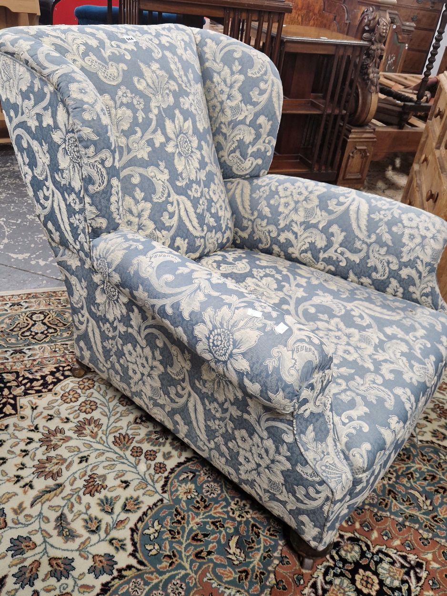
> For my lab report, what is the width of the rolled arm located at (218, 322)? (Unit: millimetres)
138 millimetres
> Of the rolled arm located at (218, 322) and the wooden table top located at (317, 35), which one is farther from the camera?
the wooden table top
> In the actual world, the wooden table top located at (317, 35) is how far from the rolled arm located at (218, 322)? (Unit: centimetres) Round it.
196 centimetres
